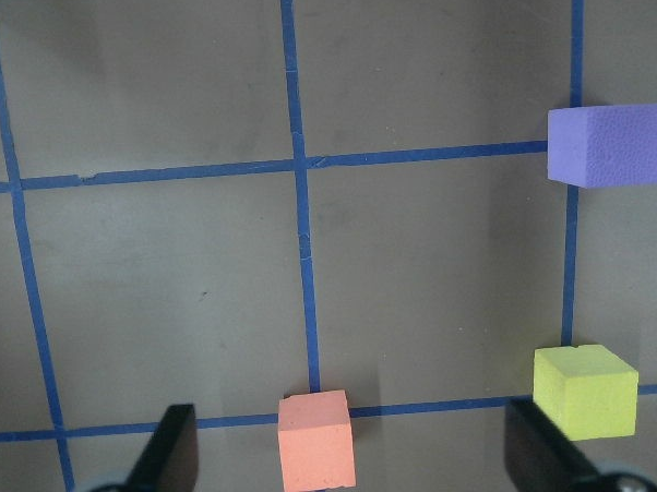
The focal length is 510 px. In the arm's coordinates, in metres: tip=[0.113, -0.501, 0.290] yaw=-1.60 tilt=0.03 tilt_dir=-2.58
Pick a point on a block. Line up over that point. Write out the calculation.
Block: at (315, 445)
Going straight down, the gripper lands at: (319, 251)
Error right in the image ≈ -0.006 m
Error up in the image ≈ -0.155 m
Image right, in the arm's axes = (cos(yaw), sin(yaw)) = (cos(-1.60), sin(-1.60)) = (-0.029, -1.000)
Image up, in the arm's axes = (-sin(yaw), cos(yaw)) = (1.000, -0.029)
Move = error right × image right + error up × image up = -0.006 × (-0.029, -1.000) + (-0.155) × (1.000, -0.029) = (-0.155, 0.010) m
Target = tip + move = (0.113, -0.501) + (-0.155, 0.010) = (-0.042, -0.491) m
Distance to move = √((-0.155)² + 0.010²) = 0.155 m
Already lined up (within 0.02 m)? 0.155 ≥ 0.02, so no
